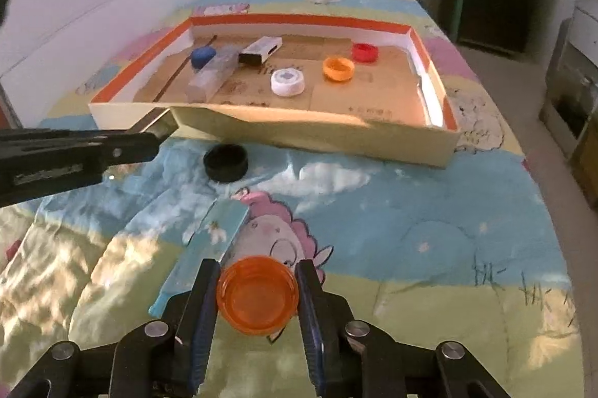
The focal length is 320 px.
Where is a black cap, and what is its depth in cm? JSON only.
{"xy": [224, 162], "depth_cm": 21.4}
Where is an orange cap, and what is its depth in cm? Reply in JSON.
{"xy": [258, 296], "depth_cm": 11.2}
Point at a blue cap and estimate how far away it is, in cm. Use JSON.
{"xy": [201, 54], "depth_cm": 31.4}
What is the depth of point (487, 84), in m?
1.272
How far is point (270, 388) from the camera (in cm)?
12.1
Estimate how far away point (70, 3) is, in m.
0.310
